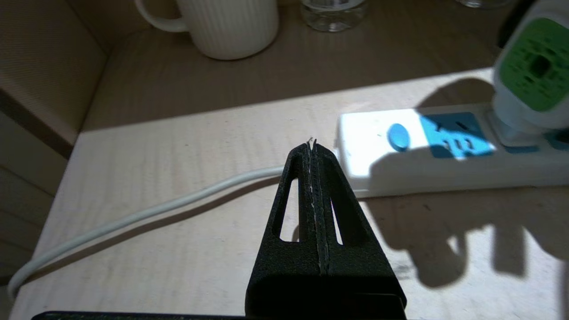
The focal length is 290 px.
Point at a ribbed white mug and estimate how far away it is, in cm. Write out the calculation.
Pixel: (232, 26)
Edge pixels: (162, 30), (277, 30)
Apparent span = 277 - 162 = 115 px
Actual span ≈ 11.1 cm
Depth = focal length × actual span / apparent span = 290 × 11.1 / 115 = 28.0 cm
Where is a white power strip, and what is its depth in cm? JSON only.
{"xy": [474, 165], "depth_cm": 16.2}
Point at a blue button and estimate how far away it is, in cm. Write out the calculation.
Pixel: (398, 134)
Edge pixels: (387, 137), (409, 137)
Apparent span = 409 - 387 = 22 px
Actual span ≈ 1.3 cm
Depth = focal length × actual span / apparent span = 290 × 1.3 / 22 = 17.1 cm
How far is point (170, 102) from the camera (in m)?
0.263
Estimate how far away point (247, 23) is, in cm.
26.4
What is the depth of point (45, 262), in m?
0.187
